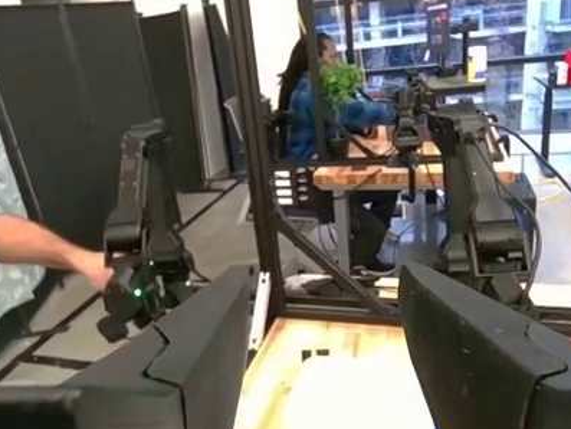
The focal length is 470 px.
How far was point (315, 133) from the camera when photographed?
2.037m

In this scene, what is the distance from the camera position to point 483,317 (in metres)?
0.079

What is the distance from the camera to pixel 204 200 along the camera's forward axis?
14.394 feet

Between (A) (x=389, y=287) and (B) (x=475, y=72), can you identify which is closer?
(A) (x=389, y=287)

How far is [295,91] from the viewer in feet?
6.908

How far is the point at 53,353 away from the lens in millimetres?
2423

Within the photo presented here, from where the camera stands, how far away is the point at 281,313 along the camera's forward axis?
98.5cm

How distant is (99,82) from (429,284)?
3.606 m

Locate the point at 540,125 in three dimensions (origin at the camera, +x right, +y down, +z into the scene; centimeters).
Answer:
(235.1, -81.8, 427.5)

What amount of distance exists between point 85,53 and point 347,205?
2.324 m

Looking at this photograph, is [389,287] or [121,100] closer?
[389,287]

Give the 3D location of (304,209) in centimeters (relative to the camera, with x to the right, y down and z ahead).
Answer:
(8.4, -2.3, 209.6)

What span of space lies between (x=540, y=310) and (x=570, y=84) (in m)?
3.617

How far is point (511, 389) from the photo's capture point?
2.67 inches

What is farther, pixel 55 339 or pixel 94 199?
pixel 94 199

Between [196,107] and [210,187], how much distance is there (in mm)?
844

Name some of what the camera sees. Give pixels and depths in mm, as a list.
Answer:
- table (328,406): 670 mm

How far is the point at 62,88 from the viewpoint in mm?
3076
